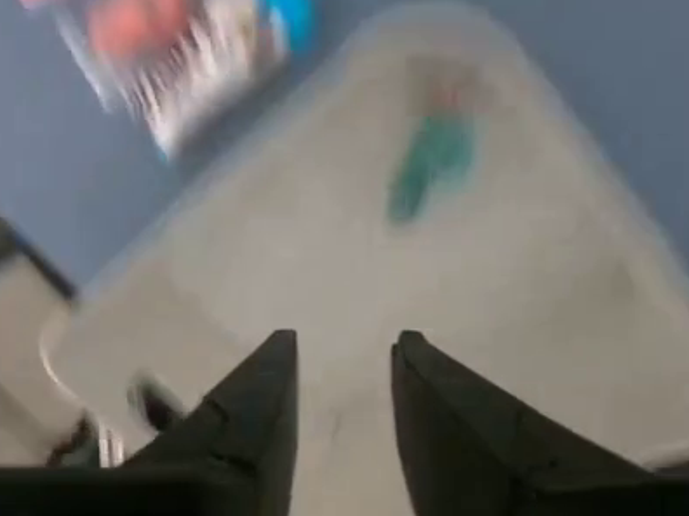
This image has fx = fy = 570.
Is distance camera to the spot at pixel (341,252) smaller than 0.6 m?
yes
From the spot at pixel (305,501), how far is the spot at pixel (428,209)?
12.8 cm
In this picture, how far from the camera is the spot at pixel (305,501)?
23.0 cm
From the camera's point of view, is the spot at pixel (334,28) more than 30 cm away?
no
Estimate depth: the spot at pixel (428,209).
22.1 cm
